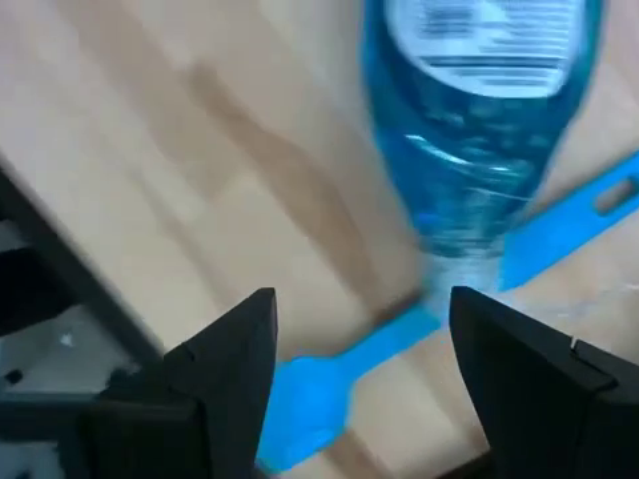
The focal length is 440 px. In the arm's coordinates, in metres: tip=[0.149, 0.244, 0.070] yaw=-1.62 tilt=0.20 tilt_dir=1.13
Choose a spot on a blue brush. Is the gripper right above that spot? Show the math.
Blue brush: pixel (514, 260)
Spot straight below the gripper: (391, 228)
Error right in the picture ≈ 0.051 m
Error up in the picture ≈ -0.010 m
Picture right, in the arm's axes = (cos(yaw), sin(yaw)) = (cos(-1.62), sin(-1.62)) = (-0.049, -0.999)
Picture up, in the arm's axes = (-sin(yaw), cos(yaw)) = (0.999, -0.049)
Move = error right × picture right + error up × picture up = 0.051 × (-0.049, -0.999) + (-0.010) × (0.999, -0.049) = (-0.012, -0.050) m
Target = tip + move = (0.149, 0.244) + (-0.012, -0.050) = (0.137, 0.194) m
Distance to move = √((-0.012)² + (-0.050)²) = 0.051 m
Lined up (within 0.02 m)? 0.051 ≥ 0.02, so no
